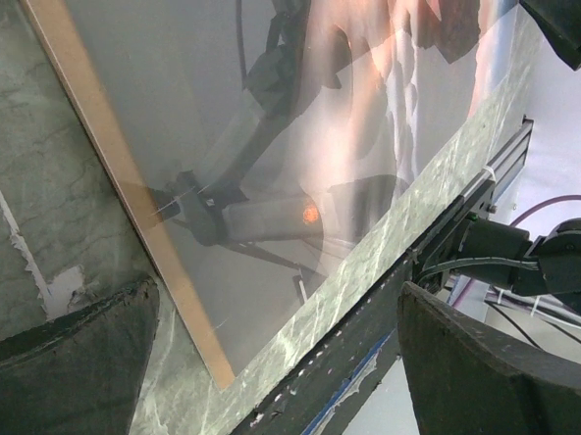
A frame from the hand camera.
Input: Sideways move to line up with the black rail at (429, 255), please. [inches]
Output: right by 4.9 inches
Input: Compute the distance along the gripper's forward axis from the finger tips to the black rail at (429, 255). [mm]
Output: 147 millimeters
